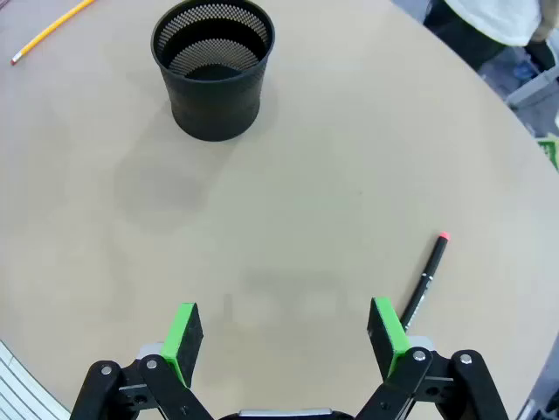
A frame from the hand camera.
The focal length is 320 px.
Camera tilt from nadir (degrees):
13
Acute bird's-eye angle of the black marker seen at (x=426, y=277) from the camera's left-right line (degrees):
57
